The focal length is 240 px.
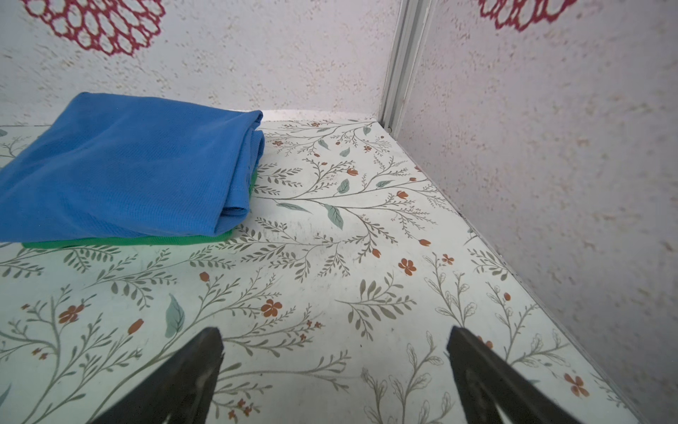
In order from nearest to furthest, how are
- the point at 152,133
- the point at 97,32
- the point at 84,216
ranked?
the point at 84,216, the point at 152,133, the point at 97,32

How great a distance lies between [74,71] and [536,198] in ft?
2.099

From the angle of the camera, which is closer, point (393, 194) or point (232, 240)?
point (232, 240)

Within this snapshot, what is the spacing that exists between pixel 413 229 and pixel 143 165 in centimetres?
25.5

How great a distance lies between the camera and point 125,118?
0.226 metres

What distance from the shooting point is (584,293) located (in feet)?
0.767

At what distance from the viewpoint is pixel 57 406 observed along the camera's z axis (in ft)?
0.438

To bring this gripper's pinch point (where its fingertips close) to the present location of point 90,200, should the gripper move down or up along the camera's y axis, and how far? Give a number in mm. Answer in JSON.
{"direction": "up", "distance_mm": 54}

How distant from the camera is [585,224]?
0.750 ft

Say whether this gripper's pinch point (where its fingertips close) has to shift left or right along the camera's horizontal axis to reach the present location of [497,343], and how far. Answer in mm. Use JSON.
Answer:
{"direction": "right", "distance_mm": 126}

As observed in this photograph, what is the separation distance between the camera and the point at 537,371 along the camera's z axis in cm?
17.3

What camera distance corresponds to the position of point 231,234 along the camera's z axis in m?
0.228

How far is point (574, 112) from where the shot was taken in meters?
0.230

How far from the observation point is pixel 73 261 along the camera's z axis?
196 millimetres

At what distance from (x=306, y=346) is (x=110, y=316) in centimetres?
14.2

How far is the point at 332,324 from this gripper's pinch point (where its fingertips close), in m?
0.094

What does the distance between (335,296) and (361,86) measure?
1.348 feet

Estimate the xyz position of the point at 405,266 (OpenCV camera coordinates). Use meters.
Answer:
(0.065, 0.055, 0.227)

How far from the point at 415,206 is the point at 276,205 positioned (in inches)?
6.60

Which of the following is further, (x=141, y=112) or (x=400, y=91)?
(x=400, y=91)

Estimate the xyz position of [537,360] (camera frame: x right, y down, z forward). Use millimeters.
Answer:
(152, 109, 179)

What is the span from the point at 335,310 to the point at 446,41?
404 mm

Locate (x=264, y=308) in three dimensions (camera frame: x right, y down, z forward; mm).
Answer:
(-57, 75, 185)

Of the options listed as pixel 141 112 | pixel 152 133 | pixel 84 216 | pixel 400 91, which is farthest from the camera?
pixel 400 91

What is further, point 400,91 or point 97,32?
point 400,91

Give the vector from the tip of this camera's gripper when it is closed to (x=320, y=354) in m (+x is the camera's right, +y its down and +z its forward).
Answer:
(-0.011, 0.047, 0.072)

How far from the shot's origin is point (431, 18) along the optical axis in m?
0.393
